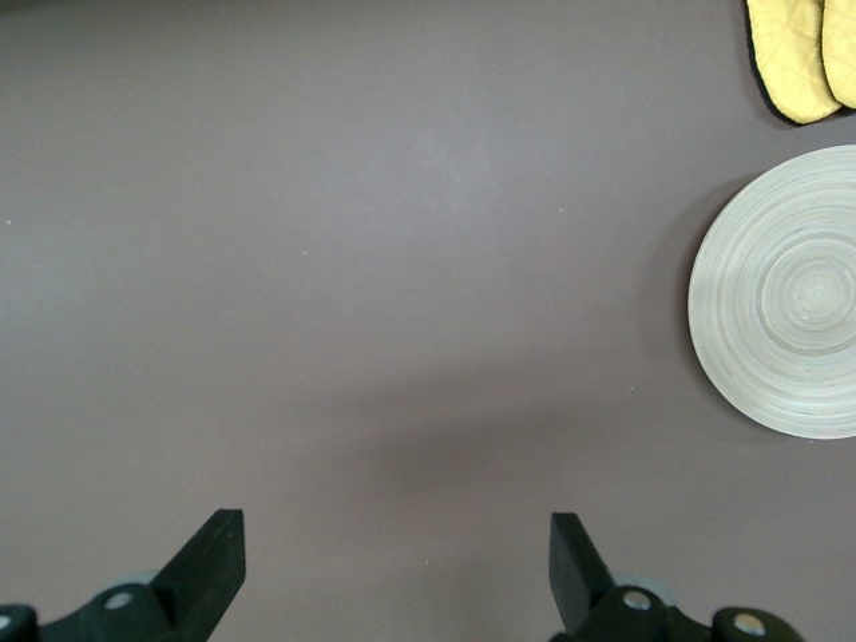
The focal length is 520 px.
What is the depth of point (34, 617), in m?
0.100
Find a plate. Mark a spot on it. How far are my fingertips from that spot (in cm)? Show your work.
Where the fingertips would meet: pixel (399, 522), depth ~ 16.4 cm
Plate: pixel (773, 270), depth ~ 54.2 cm
Ahead = object depth - fingertip depth = 54.2 - 16.4 = 37.8 cm
Right of the fingertips ~ 37.0 cm
Down from the fingertips ~ -12.1 cm
Distance = sqrt(ahead**2 + right**2 + down**2) = sqrt(37.8**2 + 37.0**2 + (-12.1)**2) = 54.3 cm
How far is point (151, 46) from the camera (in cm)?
54.7
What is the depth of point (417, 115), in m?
0.545
